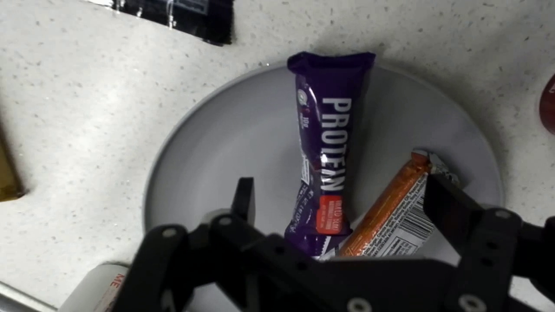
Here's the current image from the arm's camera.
- How far is the lettering PROTEAN at (334, 145) to the surface at (164, 23) in cm?
- 12.0cm.
- Which is at a greater distance from the camera, the orange bar at (384, 212) or the lettering PROTEAN at (334, 145)?
- The orange bar.
- What's the straight distance from the surface at (471, 62) over to the surface at (94, 50) in cm?
- 24.2cm.
- Please determine how far apart the surface at (57, 168) and the orange bar at (384, 212) are. Give it in cm.
- 24.1cm.
- I want the one farther from the camera, the surface at (94, 50) or the surface at (51, 219).
- The surface at (51, 219).
- I'd like the distance from the camera to the surface at (164, 23). Give it in cm.
- 18.1cm.
